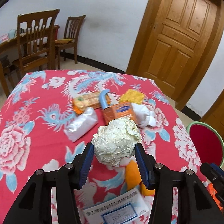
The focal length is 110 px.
Of the cracker pack at (86, 101) and the surface at (182, 177), the one sitting further away is the cracker pack at (86, 101).
The cracker pack at (86, 101) and the red flowered table at (31, 107) are 15.3 cm apart.
Measured from the camera, the orange box at (119, 112) is 18.8 cm away.
The distance of the silver pouch at (81, 124) from the white cloth at (143, 113) is about 11.9 cm.
From the look of it, the white cloth at (143, 113) is 20.1 cm from the camera.
The depth gap between the crumpled cream paper ball at (116, 141) and the farther yellow sponge at (133, 96) is 19.8 cm.
Looking through the camera, the surface at (84, 179) is about 7.3 cm away.
